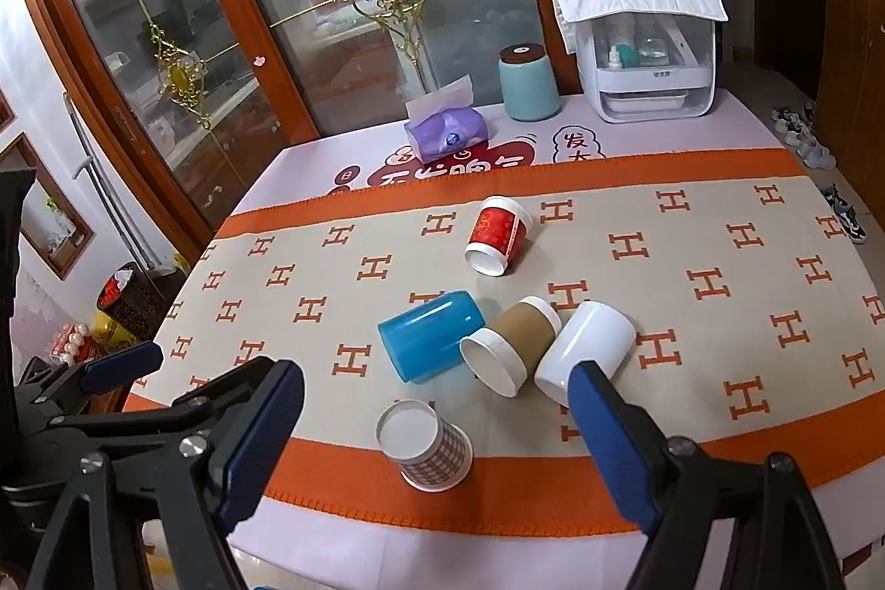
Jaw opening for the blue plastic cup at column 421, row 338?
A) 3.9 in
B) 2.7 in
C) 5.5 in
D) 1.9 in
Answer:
A)
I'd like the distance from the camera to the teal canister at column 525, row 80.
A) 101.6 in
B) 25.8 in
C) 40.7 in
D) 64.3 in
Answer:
B)
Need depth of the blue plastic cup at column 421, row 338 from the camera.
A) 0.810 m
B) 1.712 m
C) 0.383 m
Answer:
C)
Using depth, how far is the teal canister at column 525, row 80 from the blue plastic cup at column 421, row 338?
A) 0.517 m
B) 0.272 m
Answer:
A)
